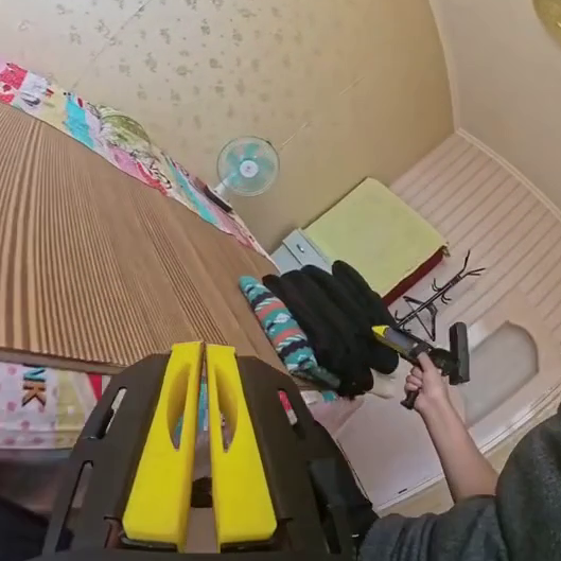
Operator: Which one is closer up, the surface at (462,310) or the surface at (301,367)?
Robot: the surface at (301,367)
Operator: Which one is closer up, the surface at (477,349) or the surface at (279,327)?
Robot: the surface at (279,327)
Operator: Which one is closer up, the surface at (249,111) or the surface at (299,148)?
Robot: the surface at (249,111)
Operator: Find the distance between the surface at (279,327) and the surface at (462,310). (in m)
Robot: about 2.53 m
Operator: Measure how far the surface at (301,367) and the surface at (263,128) are from each other. (in m)
Robot: about 2.01 m
Operator: I want to know how far the surface at (263,128) is from the camera. (in m)
Robot: about 2.26 m
Operator: Report the point-to-point distance between the surface at (299,148) and the surface at (477,349). (in m)
Robot: about 2.42 m
